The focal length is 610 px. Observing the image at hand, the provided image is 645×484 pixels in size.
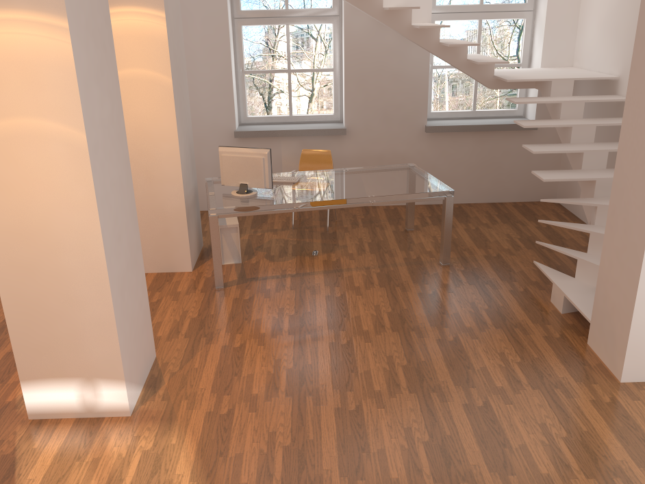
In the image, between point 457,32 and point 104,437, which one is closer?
point 104,437

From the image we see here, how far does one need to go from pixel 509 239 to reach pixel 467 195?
1323mm

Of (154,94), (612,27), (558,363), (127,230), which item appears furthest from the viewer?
(612,27)

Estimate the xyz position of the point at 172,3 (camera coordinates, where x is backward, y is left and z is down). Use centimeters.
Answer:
(-528, 131, -208)

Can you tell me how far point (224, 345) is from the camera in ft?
14.9

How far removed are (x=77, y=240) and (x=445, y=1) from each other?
283 inches

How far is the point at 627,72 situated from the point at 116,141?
490cm

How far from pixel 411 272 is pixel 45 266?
3.34m

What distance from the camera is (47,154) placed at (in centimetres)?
315

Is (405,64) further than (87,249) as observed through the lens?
Yes

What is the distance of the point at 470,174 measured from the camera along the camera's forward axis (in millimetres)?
7559

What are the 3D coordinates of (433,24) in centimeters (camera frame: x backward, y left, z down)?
(-611, -112, -218)

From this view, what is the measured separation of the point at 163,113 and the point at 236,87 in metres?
2.31

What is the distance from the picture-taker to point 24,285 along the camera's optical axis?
3.41 metres

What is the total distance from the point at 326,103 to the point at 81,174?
6.45 meters

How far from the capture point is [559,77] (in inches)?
244

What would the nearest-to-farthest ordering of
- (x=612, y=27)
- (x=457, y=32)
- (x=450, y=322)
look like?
(x=450, y=322), (x=612, y=27), (x=457, y=32)

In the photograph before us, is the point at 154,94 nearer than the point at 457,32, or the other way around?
the point at 154,94

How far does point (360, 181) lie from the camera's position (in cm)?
596

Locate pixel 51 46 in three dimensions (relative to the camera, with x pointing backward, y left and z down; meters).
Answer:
(-2.97, 1.33, -0.96)

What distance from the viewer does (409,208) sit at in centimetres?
669

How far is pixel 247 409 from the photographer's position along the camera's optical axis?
3795 millimetres

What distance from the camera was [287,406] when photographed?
381 centimetres
